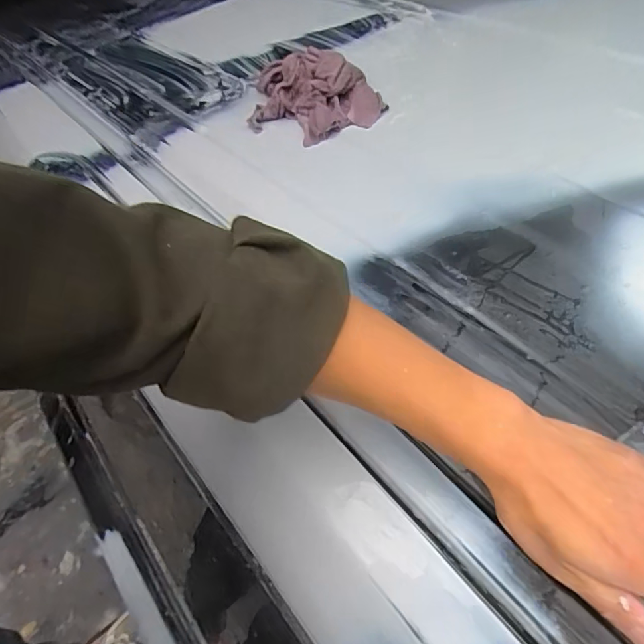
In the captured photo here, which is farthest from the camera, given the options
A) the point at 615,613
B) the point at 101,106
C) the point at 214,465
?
the point at 101,106

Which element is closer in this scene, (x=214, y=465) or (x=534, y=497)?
(x=534, y=497)

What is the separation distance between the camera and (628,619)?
0.777 feet

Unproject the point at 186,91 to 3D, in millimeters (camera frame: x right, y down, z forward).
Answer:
(-210, -368, 784)

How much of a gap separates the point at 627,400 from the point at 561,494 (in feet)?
0.36

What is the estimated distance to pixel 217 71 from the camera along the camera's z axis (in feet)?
2.63

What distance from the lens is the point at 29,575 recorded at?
208.2 cm

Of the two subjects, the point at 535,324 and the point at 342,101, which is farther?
the point at 342,101

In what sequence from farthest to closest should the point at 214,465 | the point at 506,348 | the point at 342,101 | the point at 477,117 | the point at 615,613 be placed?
the point at 477,117 → the point at 342,101 → the point at 214,465 → the point at 506,348 → the point at 615,613

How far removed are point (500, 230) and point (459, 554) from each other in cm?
28.8

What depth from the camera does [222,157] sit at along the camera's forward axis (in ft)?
2.08

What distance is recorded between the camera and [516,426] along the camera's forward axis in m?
0.27

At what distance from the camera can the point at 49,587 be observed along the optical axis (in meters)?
2.06

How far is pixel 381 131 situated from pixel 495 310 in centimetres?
32.0

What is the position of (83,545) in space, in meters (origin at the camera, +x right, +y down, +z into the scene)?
(-0.990, 0.945, 2.131)

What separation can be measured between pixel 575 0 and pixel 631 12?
107 millimetres

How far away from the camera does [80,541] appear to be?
84.32 inches

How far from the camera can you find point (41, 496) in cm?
233.4

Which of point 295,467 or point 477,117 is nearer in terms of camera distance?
point 295,467

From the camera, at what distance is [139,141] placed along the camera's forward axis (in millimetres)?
712

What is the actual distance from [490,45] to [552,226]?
53.9 centimetres

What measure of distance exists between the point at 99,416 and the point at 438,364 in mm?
839

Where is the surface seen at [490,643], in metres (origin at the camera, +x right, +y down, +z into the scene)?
(0.096, 0.181, 0.259)
